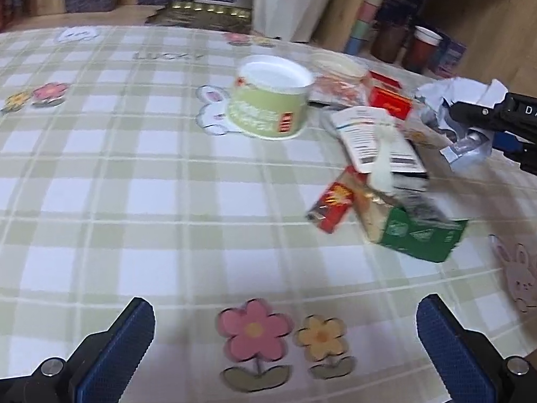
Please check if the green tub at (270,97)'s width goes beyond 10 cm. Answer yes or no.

no

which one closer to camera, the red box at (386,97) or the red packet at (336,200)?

red packet

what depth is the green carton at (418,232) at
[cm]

22.1

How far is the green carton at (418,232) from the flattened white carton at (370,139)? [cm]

11.7

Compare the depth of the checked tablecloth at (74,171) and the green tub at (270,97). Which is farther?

green tub

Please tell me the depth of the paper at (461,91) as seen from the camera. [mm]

250

